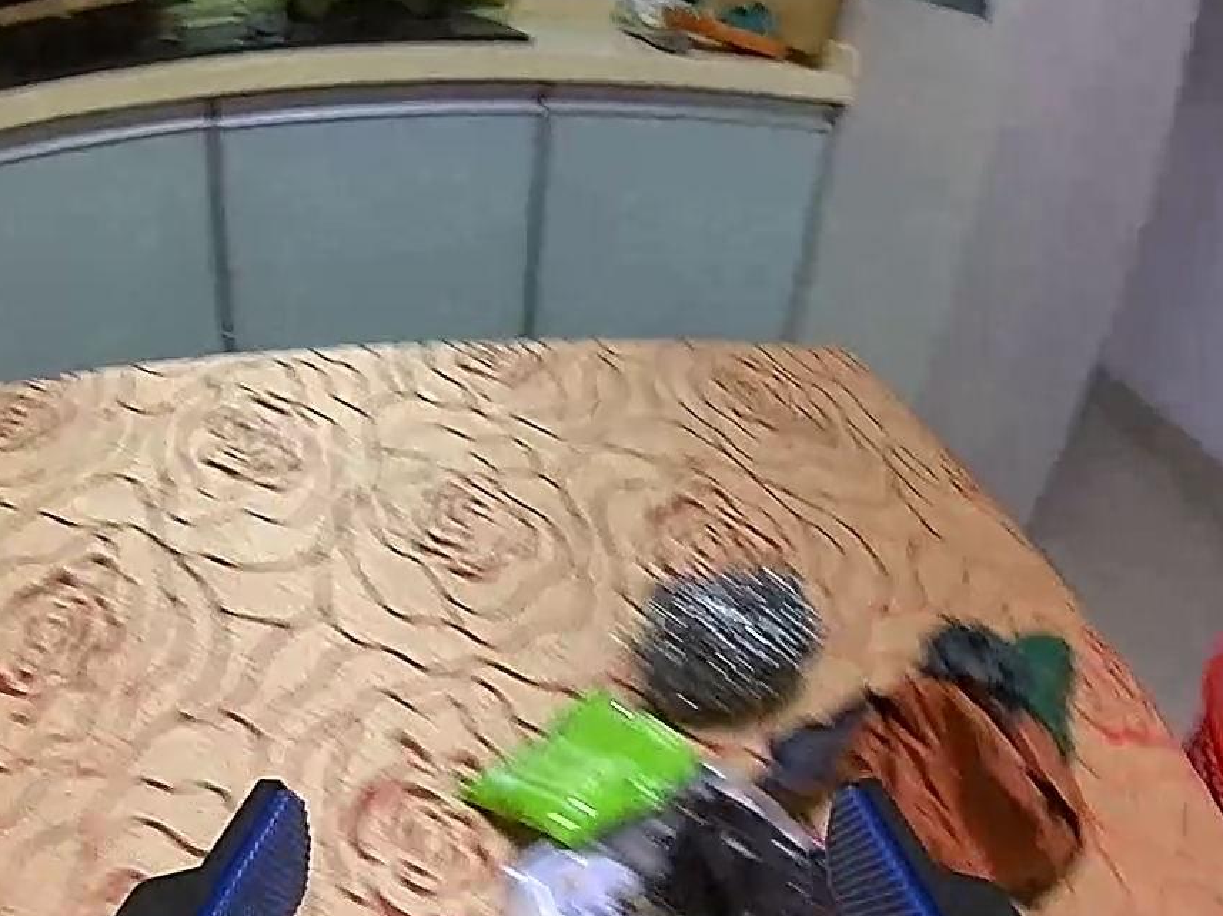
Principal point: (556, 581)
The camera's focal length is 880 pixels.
Identify the green packet and give its position relative to the camera as x, y, z in millimeters, using the axes x right, y down, z forward.
Answer:
[7, 51, 228]
